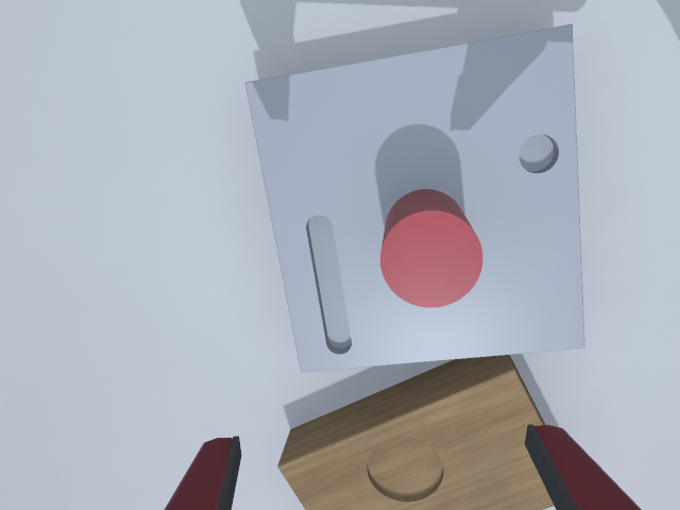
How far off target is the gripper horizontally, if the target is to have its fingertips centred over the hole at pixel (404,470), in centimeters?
9.6
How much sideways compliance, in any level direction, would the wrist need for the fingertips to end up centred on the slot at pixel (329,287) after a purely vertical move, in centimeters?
2.9
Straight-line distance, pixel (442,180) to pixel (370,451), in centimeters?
13.0
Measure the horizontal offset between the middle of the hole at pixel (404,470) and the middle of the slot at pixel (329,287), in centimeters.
9.6
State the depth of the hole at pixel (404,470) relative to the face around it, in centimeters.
0.4
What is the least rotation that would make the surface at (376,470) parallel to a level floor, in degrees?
1
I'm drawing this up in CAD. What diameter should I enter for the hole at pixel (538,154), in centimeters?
1.5
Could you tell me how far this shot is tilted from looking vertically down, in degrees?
17
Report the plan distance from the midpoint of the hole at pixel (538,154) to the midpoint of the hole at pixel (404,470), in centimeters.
15.5
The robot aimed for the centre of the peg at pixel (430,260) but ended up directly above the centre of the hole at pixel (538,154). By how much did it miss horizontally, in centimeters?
5.3
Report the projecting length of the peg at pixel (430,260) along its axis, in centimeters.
4.7
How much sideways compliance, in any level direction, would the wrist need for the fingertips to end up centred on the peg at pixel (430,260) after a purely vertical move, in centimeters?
2.3
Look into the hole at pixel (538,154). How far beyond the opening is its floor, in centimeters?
0.7
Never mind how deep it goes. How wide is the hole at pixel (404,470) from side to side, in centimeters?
3.6
